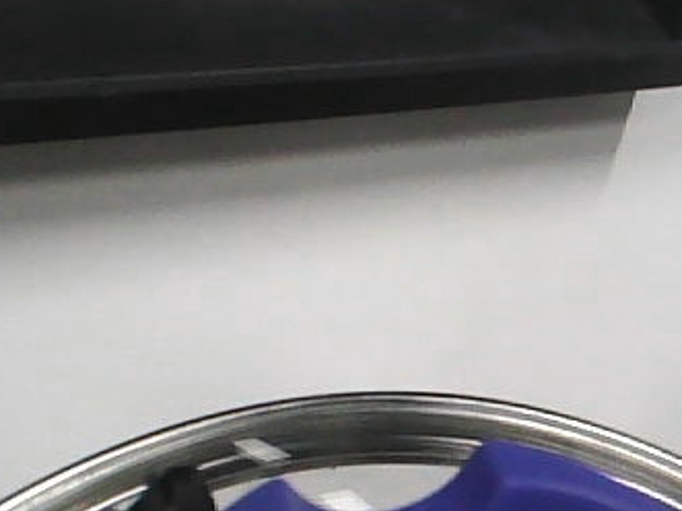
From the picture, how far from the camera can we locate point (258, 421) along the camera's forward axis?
177 millimetres

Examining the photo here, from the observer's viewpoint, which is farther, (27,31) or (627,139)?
(627,139)

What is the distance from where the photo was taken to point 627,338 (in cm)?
61.1

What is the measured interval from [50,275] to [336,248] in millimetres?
136

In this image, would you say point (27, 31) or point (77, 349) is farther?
point (77, 349)

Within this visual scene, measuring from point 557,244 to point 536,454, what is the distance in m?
0.488

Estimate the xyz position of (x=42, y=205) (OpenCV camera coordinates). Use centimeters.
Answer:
(-12.8, -2.2, 46.3)

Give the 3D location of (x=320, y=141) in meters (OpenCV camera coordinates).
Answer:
(-0.010, -0.056, 0.506)

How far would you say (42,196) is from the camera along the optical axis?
0.462m

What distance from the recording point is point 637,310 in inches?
23.99

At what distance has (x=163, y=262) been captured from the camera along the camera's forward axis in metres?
0.491

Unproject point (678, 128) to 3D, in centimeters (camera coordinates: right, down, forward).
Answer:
(20.1, -7.6, 58.8)

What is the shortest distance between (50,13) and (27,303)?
5.35 inches

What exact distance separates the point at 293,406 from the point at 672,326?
495 millimetres

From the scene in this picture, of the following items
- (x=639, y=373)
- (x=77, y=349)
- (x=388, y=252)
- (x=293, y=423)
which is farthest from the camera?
(x=639, y=373)

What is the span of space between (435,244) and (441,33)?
0.416 ft

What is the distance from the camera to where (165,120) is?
410 millimetres

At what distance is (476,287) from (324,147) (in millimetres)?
122

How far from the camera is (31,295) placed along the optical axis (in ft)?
1.545

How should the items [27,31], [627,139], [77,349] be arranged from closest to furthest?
1. [27,31]
2. [77,349]
3. [627,139]

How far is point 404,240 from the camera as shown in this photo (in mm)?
537

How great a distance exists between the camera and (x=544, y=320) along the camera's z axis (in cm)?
58.3

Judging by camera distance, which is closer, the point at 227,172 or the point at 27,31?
the point at 27,31
